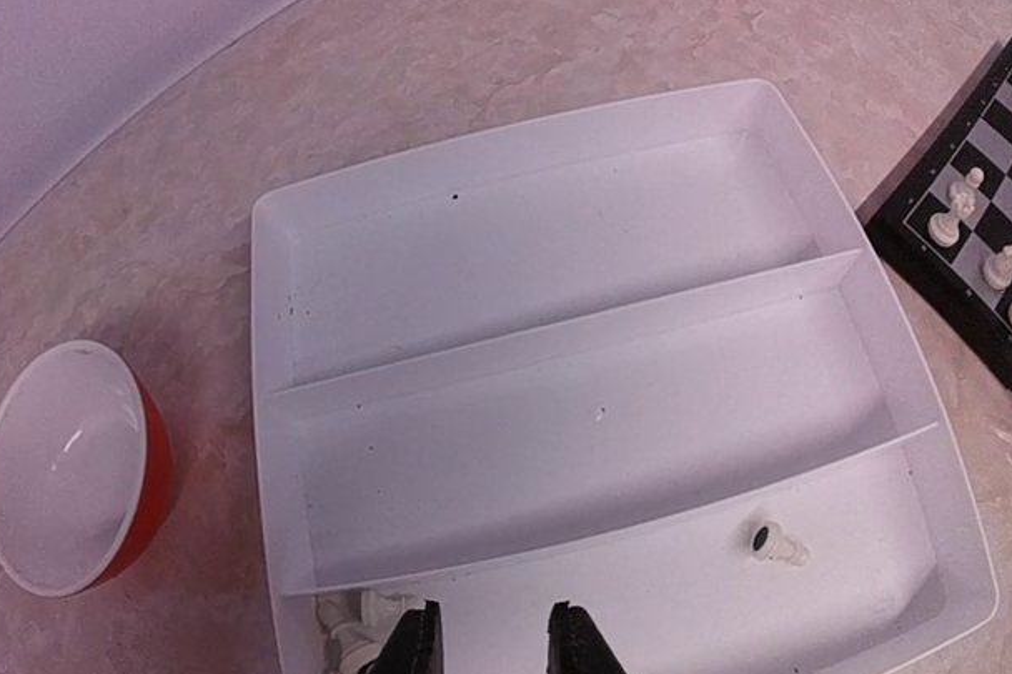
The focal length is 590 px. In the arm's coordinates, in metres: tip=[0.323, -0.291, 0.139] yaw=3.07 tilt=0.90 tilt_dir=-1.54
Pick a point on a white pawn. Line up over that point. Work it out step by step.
White pawn: pixel (944, 227)
Going straight down, the gripper lands at: (537, 611)
Gap right in the picture ~ 0.210 m
Gap up in the picture ~ 0.144 m
Picture right, in the arm's axes = (cos(yaw), sin(yaw)) = (cos(3.07), sin(3.07)) = (-0.997, 0.072)
Picture up, in the arm's axes = (-sin(yaw), cos(yaw)) = (-0.072, -0.997)
Move = gap right * picture right + gap up * picture up = 0.210 * (-0.997, 0.072) + 0.144 * (-0.072, -0.997) = (-0.220, -0.128) m
Target = tip + move = (0.323, -0.291) + (-0.220, -0.128) = (0.103, -0.419) m
Length of the move = sqrt((-0.220)**2 + (-0.128)**2) = 0.255 m
Lined up to begin with (within 0.02 m)? 0.255 >= 0.02, so no
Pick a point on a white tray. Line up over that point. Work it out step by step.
White tray: pixel (563, 348)
Going straight down, the gripper lands at: (537, 611)
Gap right in the picture ~ 0.016 m
Gap up in the picture ~ 0.105 m
Picture right, in the arm's axes = (cos(yaw), sin(yaw)) = (cos(3.07), sin(3.07)) = (-0.997, 0.072)
Picture up, in the arm's axes = (-sin(yaw), cos(yaw)) = (-0.072, -0.997)
Move = gap right * picture right + gap up * picture up = 0.016 * (-0.997, 0.072) + 0.105 * (-0.072, -0.997) = (-0.024, -0.104) m
Target = tip + move = (0.323, -0.291) + (-0.024, -0.104) = (0.299, -0.395) m
Length of the move = sqrt((-0.024)**2 + (-0.104)**2) = 0.107 m
Lined up to begin with (within 0.02 m)? 0.107 >= 0.02, so no
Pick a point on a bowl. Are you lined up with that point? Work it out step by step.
Bowl: pixel (79, 465)
Going straight down, the gripper lands at: (537, 611)
Gap right in the picture ~ -0.225 m
Gap up in the picture ~ 0.056 m
Picture right, in the arm's axes = (cos(yaw), sin(yaw)) = (cos(3.07), sin(3.07)) = (-0.997, 0.072)
Picture up, in the arm's axes = (-sin(yaw), cos(yaw)) = (-0.072, -0.997)
Move = gap right * picture right + gap up * picture up = -0.225 * (-0.997, 0.072) + 0.056 * (-0.072, -0.997) = (0.220, -0.072) m
Target = tip + move = (0.323, -0.291) + (0.220, -0.072) = (0.543, -0.363) m
Length of the move = sqrt(0.220**2 + (-0.072)**2) = 0.231 m
Lined up (within 0.02 m)? 0.231 >= 0.02, so no
